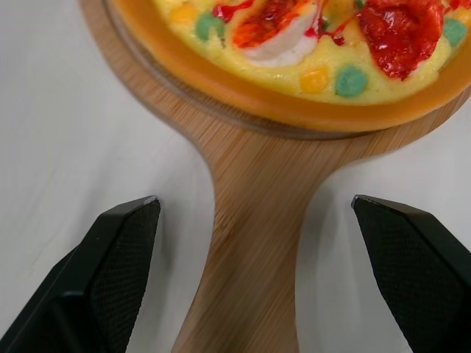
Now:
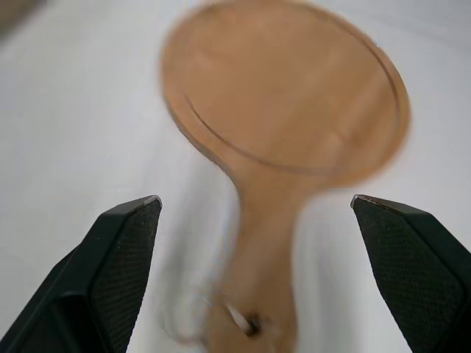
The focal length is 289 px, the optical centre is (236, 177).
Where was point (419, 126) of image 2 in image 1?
out of view
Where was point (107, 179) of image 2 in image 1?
hidden
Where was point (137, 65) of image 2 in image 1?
hidden
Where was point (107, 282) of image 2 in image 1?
on the gripper
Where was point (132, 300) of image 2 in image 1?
on the gripper
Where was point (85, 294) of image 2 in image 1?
on the gripper
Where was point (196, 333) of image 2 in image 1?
out of view
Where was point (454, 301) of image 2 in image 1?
on the gripper
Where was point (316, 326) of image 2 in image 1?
out of view
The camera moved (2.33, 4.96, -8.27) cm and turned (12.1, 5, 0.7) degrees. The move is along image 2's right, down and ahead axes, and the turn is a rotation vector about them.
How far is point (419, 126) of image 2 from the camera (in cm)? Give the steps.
Match in image 1: out of view, so can't triangulate
Depth ≈ 22.6 cm
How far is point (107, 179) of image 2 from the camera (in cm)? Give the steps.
Match in image 1: hidden, so can't triangulate
Depth ≈ 16.8 cm
